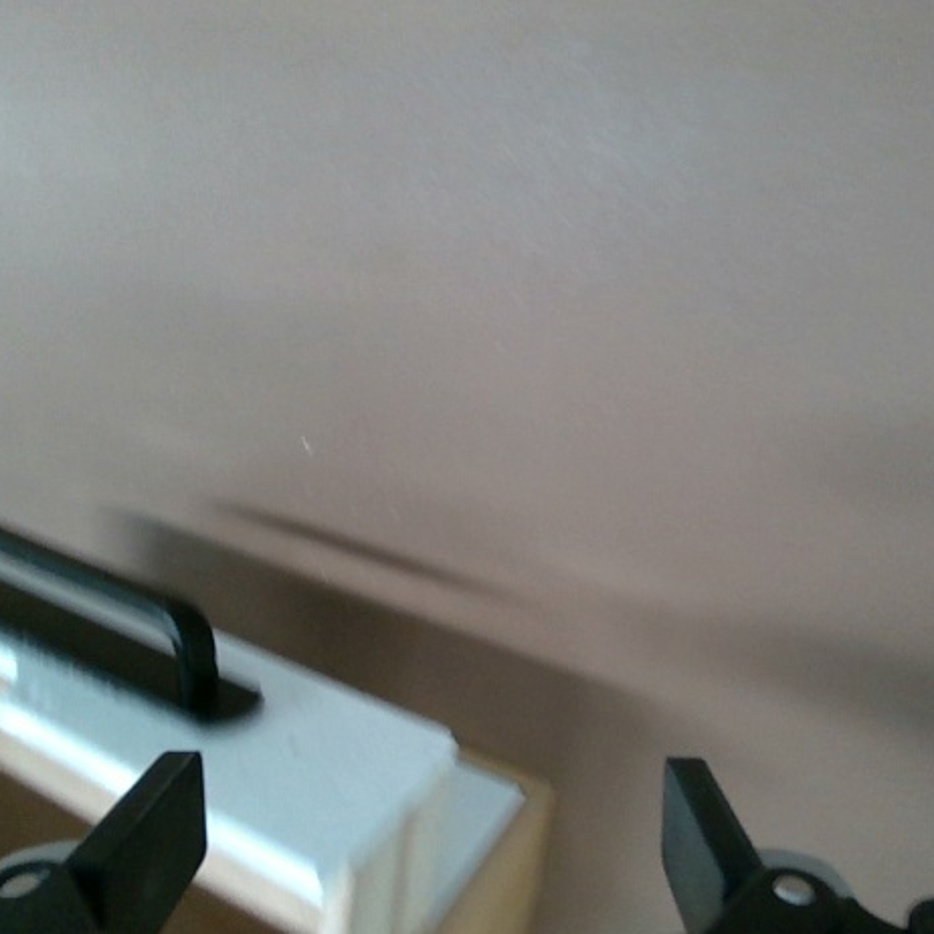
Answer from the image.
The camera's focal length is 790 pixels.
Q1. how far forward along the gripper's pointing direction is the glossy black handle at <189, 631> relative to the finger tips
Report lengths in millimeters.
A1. 103 millimeters forward.

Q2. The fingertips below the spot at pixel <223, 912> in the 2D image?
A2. No.

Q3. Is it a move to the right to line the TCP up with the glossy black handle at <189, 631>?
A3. no

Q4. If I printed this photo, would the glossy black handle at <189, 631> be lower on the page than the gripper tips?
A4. No.

